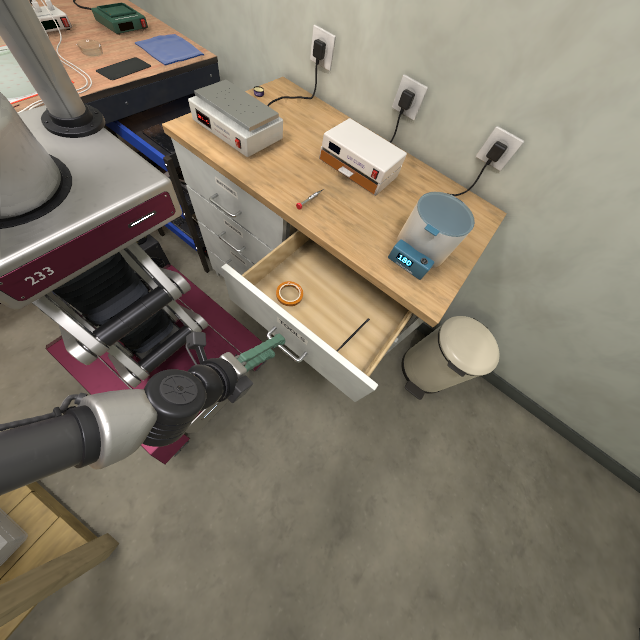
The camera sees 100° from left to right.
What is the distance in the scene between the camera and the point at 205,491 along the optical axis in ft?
3.305

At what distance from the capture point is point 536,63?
608mm

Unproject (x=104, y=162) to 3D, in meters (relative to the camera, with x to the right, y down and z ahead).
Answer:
(-0.354, -0.259, 0.441)

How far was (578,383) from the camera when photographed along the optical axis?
1.092m

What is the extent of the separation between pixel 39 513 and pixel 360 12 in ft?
5.746

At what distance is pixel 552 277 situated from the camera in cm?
88.6

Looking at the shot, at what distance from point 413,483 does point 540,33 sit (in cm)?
142.2

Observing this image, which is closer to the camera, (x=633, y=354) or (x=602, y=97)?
(x=602, y=97)

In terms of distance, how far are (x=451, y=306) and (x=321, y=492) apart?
0.971m

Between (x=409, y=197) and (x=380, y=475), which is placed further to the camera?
(x=380, y=475)

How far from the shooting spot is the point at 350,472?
1.114m

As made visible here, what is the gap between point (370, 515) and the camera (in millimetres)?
1058

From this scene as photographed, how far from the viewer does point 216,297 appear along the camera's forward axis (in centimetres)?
136.7

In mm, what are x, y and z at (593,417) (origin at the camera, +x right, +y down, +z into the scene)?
(1180, 421, 1158)

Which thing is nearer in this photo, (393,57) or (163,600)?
(393,57)

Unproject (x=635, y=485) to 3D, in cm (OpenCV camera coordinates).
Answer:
(147.3, 77.3, 125.4)

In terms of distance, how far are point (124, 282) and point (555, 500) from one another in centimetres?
183.9

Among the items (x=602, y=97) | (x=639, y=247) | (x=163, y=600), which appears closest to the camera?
(x=602, y=97)

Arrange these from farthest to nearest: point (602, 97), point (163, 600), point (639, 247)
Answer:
1. point (163, 600)
2. point (639, 247)
3. point (602, 97)

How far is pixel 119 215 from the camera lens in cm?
41.9

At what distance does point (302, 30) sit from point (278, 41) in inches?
4.55

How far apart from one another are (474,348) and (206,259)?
1352 mm

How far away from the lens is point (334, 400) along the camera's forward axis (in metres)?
1.234
